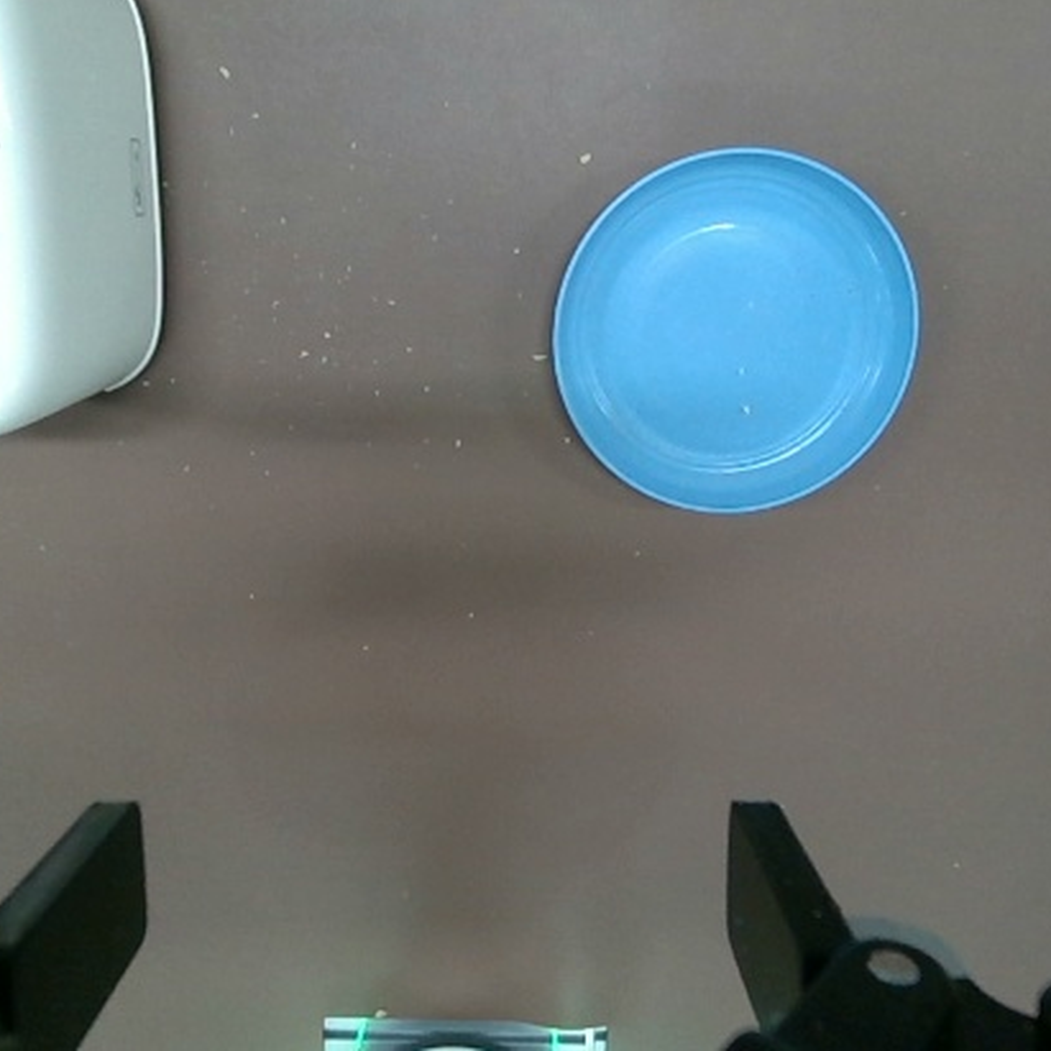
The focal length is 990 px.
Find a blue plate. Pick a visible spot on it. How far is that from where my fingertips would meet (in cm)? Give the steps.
Where the fingertips would meet: pixel (440, 822), depth ≈ 16.4 cm
Blue plate: pixel (740, 303), depth ≈ 54.9 cm
Ahead = object depth − fingertip depth = 54.9 − 16.4 = 38.5 cm
Right of the fingertips ≈ 14.2 cm
Down from the fingertips ≈ -14.3 cm
Total distance = √(ahead² + right² + down²) = √(38.5² + 14.2² + (-14.3)²) = 43.5 cm
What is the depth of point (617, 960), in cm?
66.8
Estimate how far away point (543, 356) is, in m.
0.562
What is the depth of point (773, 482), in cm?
56.6
